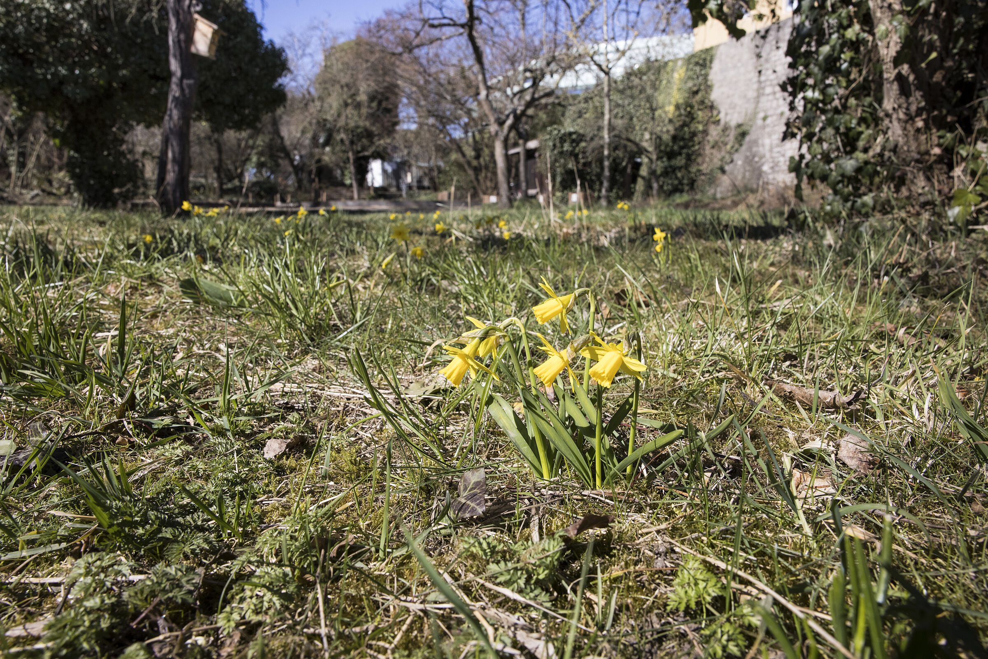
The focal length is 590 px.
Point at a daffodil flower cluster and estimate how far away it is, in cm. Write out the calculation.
Pixel: (556, 359)
Edges: (446, 347), (645, 366)
Apparent size = √((645 − 446)² + (366 − 347)²) = 200 px
True size ≈ 17.4 cm
Distance from the camera = focal length × true size ÷ apparent size = 590 × 17.4 ÷ 200 = 51.3 cm
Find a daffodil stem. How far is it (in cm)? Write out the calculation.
Pixel: (634, 403)
Edges: (630, 475), (639, 334)
Apparent size = √((639 − 630)² + (475 − 334)²) = 141 px
True size ≈ 12.6 cm
Distance from the camera = focal length × true size ÷ apparent size = 590 × 12.6 ÷ 141 = 52.7 cm
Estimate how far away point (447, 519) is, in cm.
52.8
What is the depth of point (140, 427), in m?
0.597
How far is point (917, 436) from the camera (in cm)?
56.3
